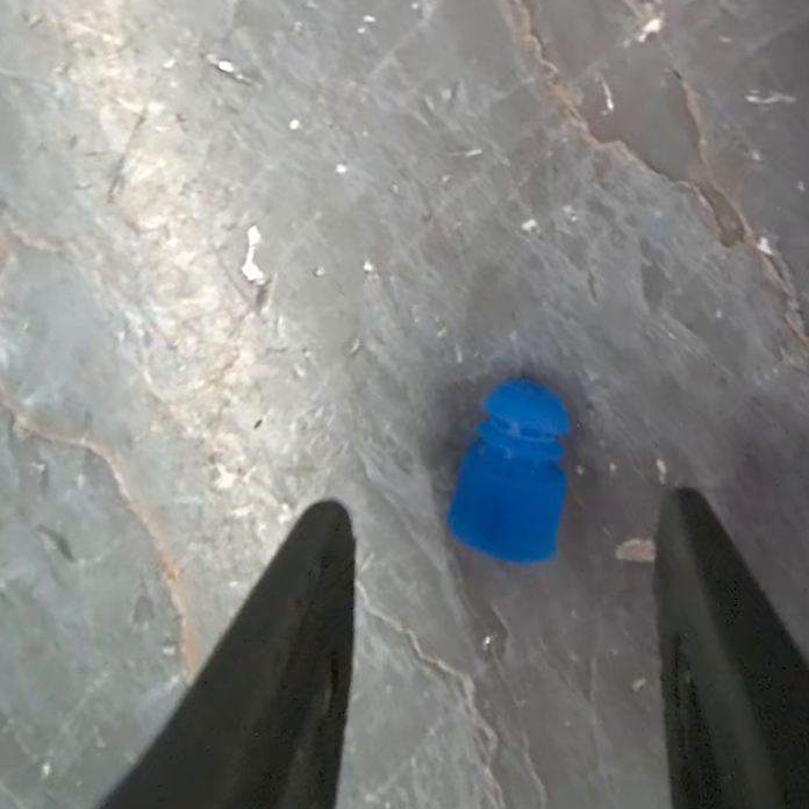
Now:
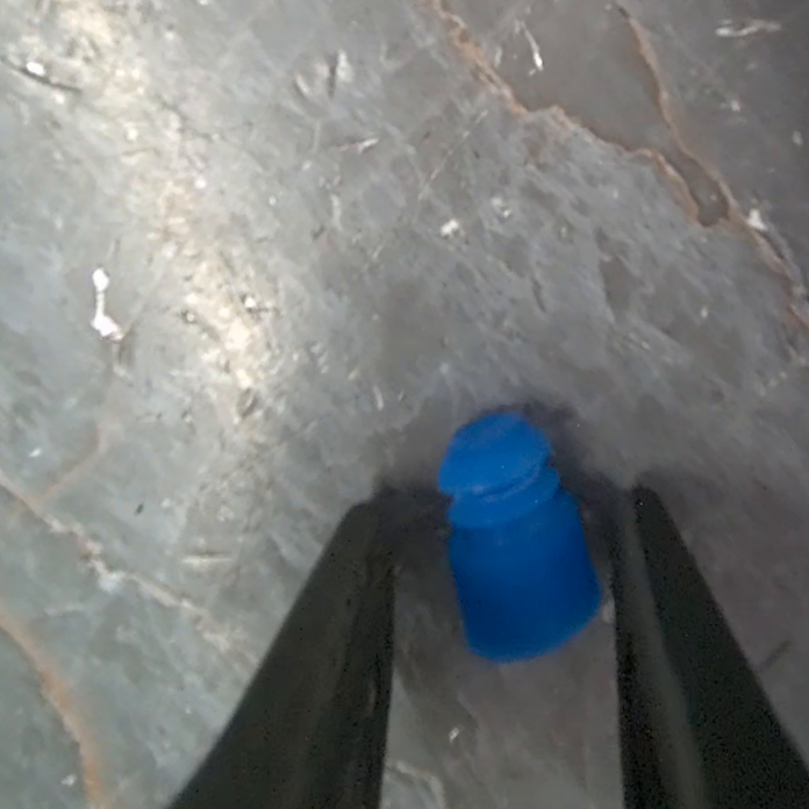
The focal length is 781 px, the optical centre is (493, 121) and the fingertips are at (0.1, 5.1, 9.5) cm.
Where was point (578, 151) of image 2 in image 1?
[633, 177]
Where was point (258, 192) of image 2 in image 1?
[385, 180]
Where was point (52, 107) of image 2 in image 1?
[235, 97]
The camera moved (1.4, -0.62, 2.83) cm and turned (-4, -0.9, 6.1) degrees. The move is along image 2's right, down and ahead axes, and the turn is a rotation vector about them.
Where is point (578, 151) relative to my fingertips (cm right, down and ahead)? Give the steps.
Match in image 1: (633, 177)
Lens distortion: small
Without the rotation = (633, 177) rotated by (4, 0.9, -6.1) degrees = (648, 107)
Disparity in x = 648 - 578 = 70 px
Pixels from centre = 648 - 493 = 155 px
Depth = (focal length * move right - pixels from centre * move ahead) / disparity = (781 * 1.4 - 155 * 2.83) / 70 = (1093.4 - 438.65) / 70 = 654.75 / 70 = 9.4 cm
Right of the camera = (x - centre x) * depth / focal length = (578 - 493) * 9.4 / 781 = 1.0 cm
Down from the camera = (y - centre y) * depth / focal length = (151 - 121) * 9.4 / 781 = 0.4 cm
From the fingertips = (right, down, depth) - fingertips = (1.0, 0.4, 9.4) - (0.1, 5.1, 9.5) = (0.9, -4.7, -0.1) cm
Is that point where the fingertips would close? no
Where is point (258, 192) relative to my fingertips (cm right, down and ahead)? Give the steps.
Match in image 1: (385, 180)
Lens distortion: small
Without the rotation = (385, 180) rotated by (4, 0.9, -6.1) degrees = (402, 136)
Disparity in x = 402 - 258 = 144 px
Pixels from centre = 402 - 493 = -91 px
Depth = (focal length * move right - pixels from centre * move ahead) / disparity = (781 * 1.4 - (-91) * 2.83) / 144 = (1093.4 - (-257.53)) / 144 = 1350.93 / 144 = 9.4 cm
Right of the camera = (x - centre x) * depth / focal length = (258 - 493) * 9.4 / 781 = -2.8 cm
Down from the camera = (y - centre y) * depth / focal length = (192 - 121) * 9.4 / 781 = 0.9 cm
From the fingertips = (right, down, depth) - fingertips = (-2.8, 0.9, 9.4) - (0.1, 5.1, 9.5) = (-2.9, -4.2, -0.1) cm
Is that point where the fingertips would close? no
